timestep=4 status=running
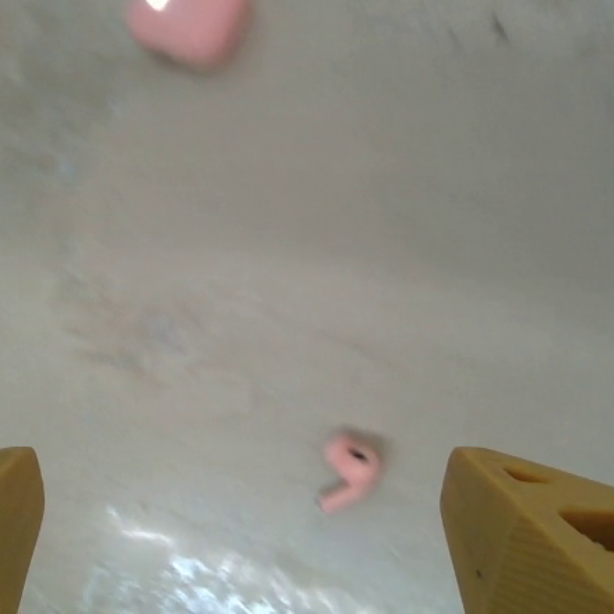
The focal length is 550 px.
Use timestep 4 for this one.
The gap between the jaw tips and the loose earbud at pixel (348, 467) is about 13 cm.
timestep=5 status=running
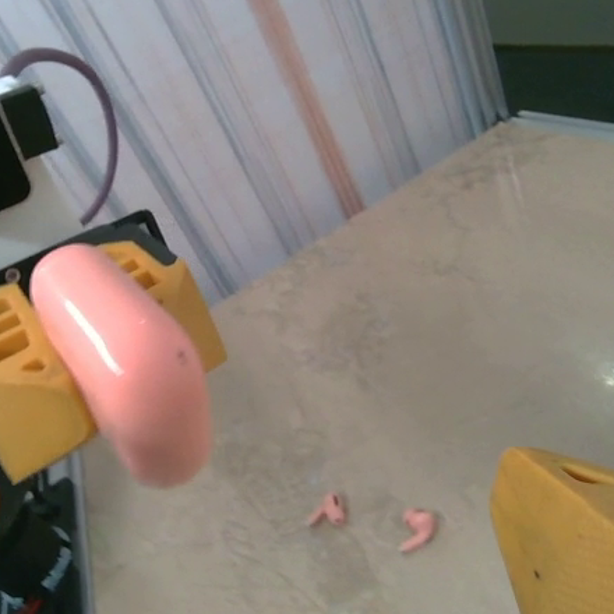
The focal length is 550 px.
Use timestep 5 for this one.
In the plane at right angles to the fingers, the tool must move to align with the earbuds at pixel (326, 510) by 6 cm to the right and 28 cm down.
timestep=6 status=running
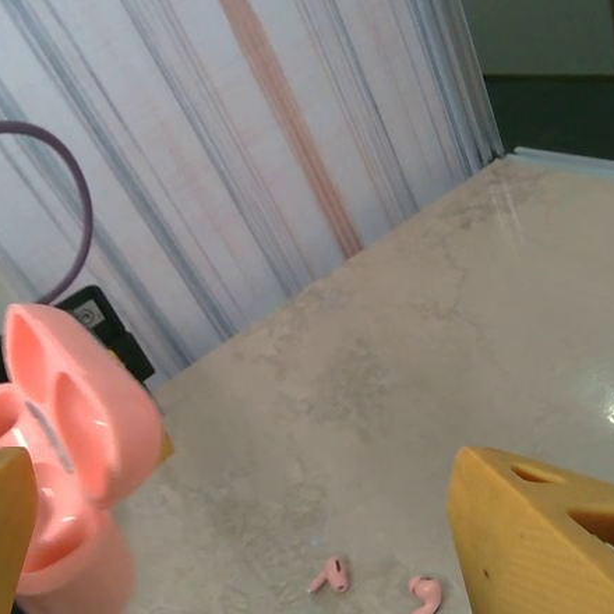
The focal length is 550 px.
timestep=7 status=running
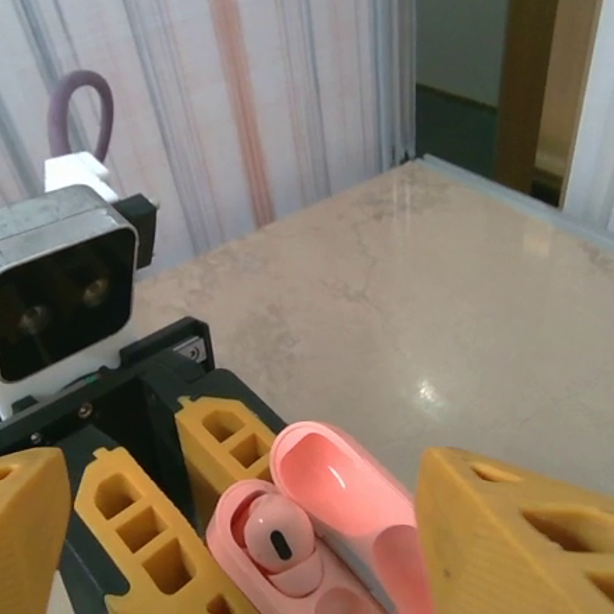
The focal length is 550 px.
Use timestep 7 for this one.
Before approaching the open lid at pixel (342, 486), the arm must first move 2 cm to the right and 3 cm down.
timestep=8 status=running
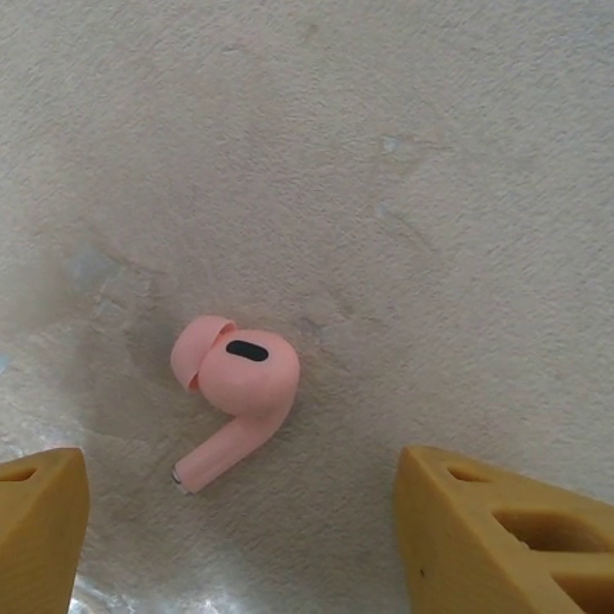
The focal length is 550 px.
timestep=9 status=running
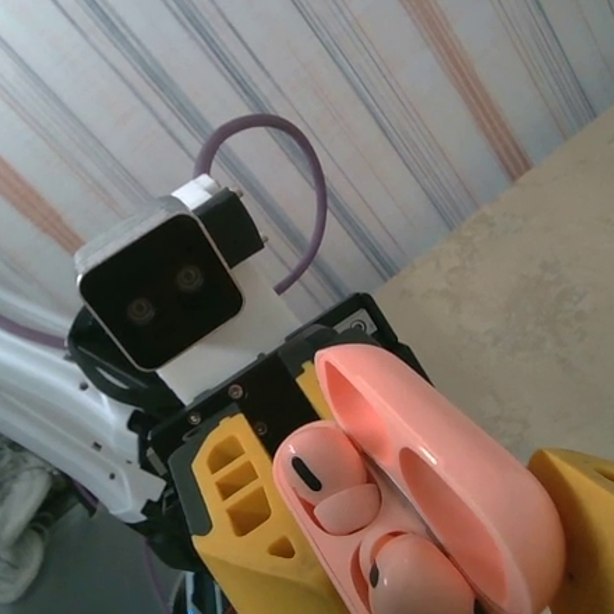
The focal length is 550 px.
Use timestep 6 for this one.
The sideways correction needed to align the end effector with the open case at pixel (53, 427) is 4 cm to the left.
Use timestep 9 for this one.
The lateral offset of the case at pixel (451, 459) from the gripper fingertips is 3 cm to the right.
